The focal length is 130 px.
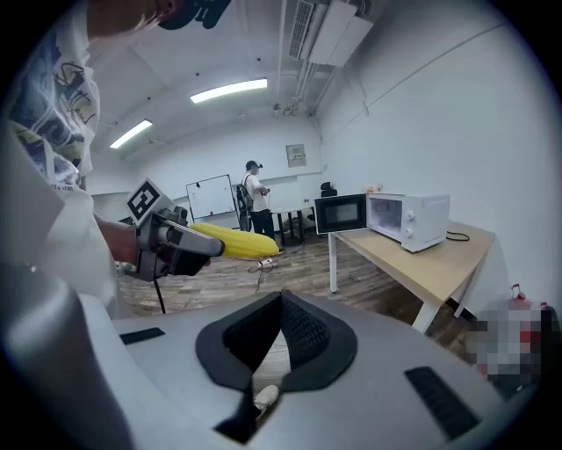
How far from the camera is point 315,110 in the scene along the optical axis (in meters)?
2.62

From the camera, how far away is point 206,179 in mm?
2904

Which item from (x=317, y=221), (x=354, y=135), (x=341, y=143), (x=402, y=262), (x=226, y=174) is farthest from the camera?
(x=226, y=174)

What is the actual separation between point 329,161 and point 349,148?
835mm

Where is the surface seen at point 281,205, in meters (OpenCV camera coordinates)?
(-0.012, -0.532, 3.312)

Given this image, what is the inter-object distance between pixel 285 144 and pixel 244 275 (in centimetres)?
307.0

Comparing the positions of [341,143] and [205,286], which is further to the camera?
[341,143]

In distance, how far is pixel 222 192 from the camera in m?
2.94

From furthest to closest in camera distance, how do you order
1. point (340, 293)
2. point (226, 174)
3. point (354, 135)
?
point (226, 174)
point (354, 135)
point (340, 293)

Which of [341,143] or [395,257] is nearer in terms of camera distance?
[395,257]

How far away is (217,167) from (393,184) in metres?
3.56

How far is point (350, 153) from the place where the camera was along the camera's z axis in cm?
197.6

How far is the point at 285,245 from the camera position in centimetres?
269.3

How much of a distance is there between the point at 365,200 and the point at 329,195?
7.635 ft

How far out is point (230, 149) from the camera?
2.93m

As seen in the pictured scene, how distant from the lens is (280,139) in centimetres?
297.3

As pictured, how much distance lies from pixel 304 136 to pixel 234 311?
378.1 cm

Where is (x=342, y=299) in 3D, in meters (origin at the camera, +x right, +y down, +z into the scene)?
(0.609, 0.729, 1.161)

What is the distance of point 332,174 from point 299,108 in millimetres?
1848

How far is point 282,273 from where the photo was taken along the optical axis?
69.83 inches

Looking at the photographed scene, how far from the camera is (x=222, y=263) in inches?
89.04

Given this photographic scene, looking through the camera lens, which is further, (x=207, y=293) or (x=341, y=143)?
(x=341, y=143)

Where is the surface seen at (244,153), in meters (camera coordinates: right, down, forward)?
(-0.925, -1.808, 2.981)
